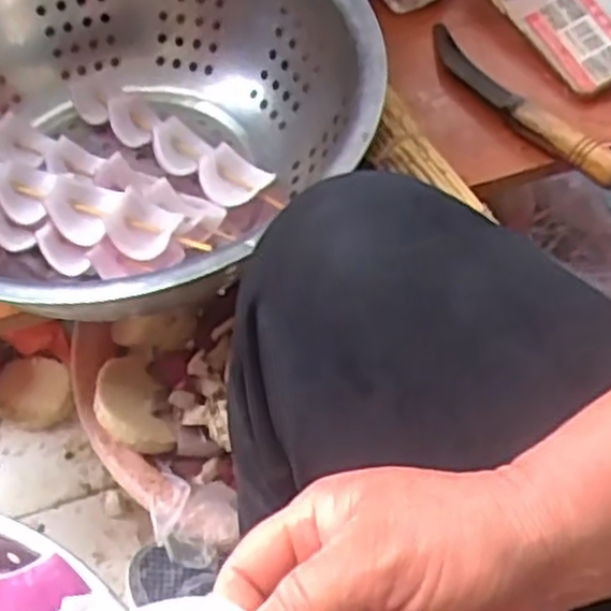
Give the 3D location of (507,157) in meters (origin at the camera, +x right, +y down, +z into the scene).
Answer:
(0.158, -0.115, 0.665)

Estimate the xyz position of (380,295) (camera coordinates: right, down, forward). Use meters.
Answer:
(0.030, -0.004, 0.334)

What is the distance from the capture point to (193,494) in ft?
1.933

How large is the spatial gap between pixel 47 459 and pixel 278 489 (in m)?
0.487

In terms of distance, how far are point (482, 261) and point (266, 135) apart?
13.79 inches

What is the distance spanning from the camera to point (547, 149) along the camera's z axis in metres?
0.661

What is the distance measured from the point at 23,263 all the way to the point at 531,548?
43.6cm

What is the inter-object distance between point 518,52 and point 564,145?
15.9 cm

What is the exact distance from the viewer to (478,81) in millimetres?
723

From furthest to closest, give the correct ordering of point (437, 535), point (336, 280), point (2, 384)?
point (2, 384), point (336, 280), point (437, 535)

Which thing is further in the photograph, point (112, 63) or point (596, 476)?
point (112, 63)

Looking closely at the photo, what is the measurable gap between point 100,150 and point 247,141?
0.119m

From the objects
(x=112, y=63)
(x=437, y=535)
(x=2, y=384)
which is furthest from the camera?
(x=2, y=384)

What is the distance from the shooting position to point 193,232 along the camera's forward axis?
0.582m

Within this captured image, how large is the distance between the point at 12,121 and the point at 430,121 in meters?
0.331

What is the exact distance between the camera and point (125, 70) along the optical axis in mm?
685

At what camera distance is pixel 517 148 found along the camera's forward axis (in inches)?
26.28

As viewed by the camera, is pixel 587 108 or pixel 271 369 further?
pixel 587 108

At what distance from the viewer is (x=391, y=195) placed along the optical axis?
1.198 feet

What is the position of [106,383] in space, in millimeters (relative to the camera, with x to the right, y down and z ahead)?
(-155, 61, 627)

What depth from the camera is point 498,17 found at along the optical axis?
2.556ft

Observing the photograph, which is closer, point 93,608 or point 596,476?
point 596,476

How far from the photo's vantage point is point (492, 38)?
77.6cm
